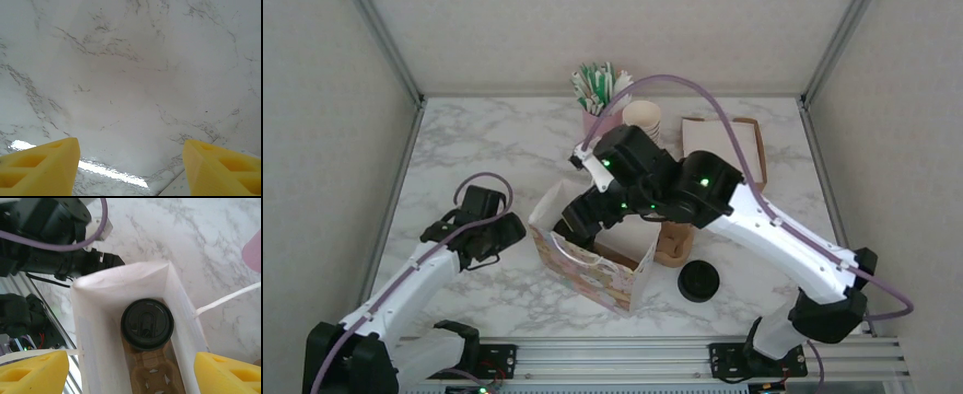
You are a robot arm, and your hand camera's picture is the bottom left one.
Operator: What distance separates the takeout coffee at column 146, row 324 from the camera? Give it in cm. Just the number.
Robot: 25.6
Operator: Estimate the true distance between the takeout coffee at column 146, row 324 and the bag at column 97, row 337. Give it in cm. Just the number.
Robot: 8.1
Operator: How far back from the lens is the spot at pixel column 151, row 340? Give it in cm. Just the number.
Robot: 24.6
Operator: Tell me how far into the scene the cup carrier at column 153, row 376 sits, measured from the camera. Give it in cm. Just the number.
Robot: 37.4
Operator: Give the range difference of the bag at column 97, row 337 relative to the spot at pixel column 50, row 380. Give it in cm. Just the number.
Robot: 14.0
